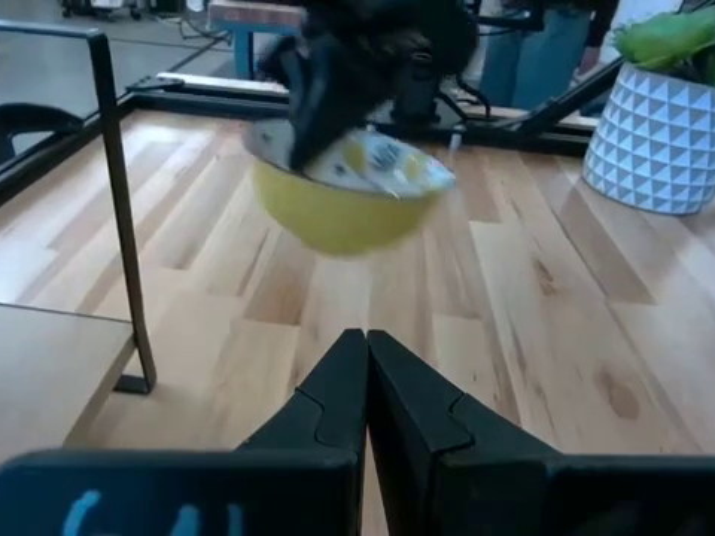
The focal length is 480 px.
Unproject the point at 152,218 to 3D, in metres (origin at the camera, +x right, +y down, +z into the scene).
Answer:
(-0.177, -0.043, 0.406)

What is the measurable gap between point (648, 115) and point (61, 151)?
1.916 feet

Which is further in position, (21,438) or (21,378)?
(21,378)

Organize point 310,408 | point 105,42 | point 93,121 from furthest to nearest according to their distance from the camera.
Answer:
point 93,121, point 105,42, point 310,408

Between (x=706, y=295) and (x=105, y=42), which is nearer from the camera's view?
(x=105, y=42)

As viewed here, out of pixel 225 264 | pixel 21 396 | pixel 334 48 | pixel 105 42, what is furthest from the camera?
pixel 225 264

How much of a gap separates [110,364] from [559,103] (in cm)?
58.6

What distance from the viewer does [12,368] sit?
0.672ft

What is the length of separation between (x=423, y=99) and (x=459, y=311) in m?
0.351

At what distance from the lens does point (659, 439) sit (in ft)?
0.893

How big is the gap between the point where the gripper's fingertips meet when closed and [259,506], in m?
0.076

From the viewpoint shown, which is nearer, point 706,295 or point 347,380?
point 347,380

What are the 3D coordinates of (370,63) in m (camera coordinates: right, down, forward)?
(0.007, -0.121, 0.288)

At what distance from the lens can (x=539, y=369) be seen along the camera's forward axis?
0.307m

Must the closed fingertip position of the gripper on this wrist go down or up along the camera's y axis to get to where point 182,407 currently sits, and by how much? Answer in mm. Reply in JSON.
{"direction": "down", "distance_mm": 54}

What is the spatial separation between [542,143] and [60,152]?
56.2 centimetres

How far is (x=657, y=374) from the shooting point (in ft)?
1.037

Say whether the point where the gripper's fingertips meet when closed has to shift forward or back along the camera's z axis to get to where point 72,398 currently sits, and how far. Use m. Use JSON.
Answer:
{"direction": "forward", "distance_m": 0.086}

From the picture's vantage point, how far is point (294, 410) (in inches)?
2.64

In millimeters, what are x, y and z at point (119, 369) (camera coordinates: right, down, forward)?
(-113, 48, 221)

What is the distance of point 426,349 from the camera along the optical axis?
12.25 inches

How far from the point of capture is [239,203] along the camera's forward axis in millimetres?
446

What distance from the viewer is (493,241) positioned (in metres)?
0.434

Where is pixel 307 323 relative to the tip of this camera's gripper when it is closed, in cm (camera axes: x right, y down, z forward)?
(-3.7, 1.7, 20.9)

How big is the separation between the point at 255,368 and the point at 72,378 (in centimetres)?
10.1

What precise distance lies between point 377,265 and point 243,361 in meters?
0.143

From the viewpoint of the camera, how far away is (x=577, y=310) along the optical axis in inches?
14.36
